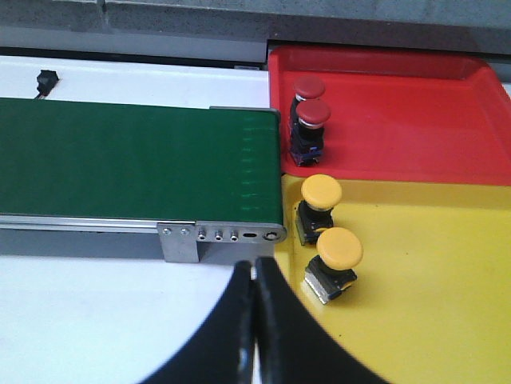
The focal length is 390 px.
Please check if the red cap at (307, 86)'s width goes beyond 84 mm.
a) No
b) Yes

a)

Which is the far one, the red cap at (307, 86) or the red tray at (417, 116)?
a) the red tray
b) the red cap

a)

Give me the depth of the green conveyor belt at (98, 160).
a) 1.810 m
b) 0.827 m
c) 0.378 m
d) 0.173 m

c)

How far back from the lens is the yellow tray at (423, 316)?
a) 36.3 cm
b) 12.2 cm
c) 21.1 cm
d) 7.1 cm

a)

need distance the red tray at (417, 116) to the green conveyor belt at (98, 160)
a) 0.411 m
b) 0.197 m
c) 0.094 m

a)

